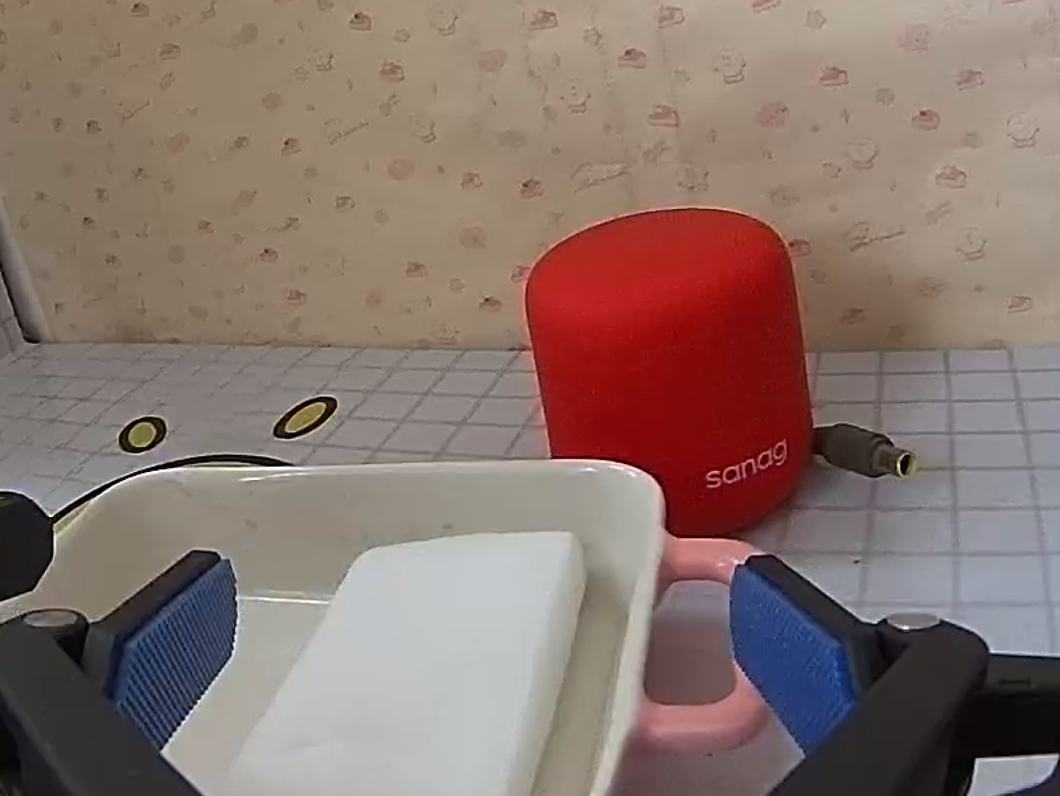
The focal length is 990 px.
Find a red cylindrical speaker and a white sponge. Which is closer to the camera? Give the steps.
Red cylindrical speaker: at (666, 321), depth ≈ 24.3 cm
White sponge: at (409, 716), depth ≈ 18.7 cm
Depths: 18.7 < 24.3
Closer to the camera: white sponge
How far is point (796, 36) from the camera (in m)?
0.31
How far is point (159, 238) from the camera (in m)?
0.46
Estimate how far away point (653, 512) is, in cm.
21.0
